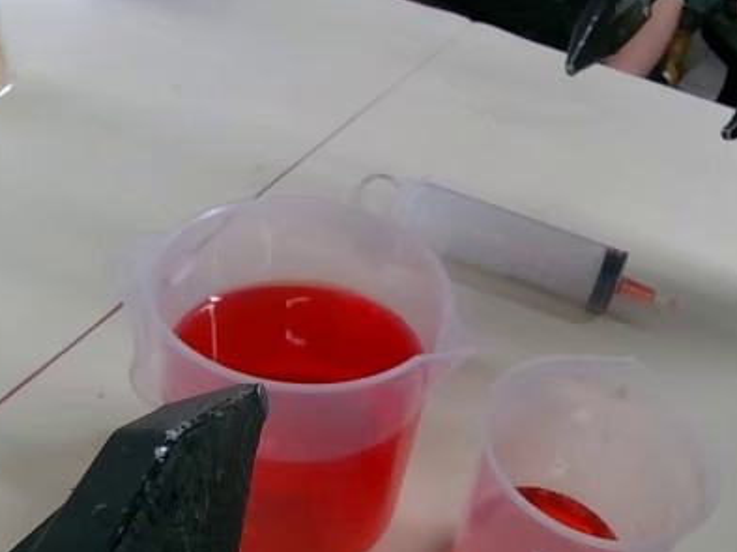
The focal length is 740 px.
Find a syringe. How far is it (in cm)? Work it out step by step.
Location: (511, 247)
Edge pixels: (479, 269), (501, 207)
Span in the image = √((501 − 479)² + (269 − 207)²) = 66 px
True span ≈ 3.6 cm
Distance from the camera = focal length × true span / span in the image = 740 × 3.6 / 66 = 40.4 cm
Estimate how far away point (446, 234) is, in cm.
41.9
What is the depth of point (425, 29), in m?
0.682
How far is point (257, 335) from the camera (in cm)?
25.5
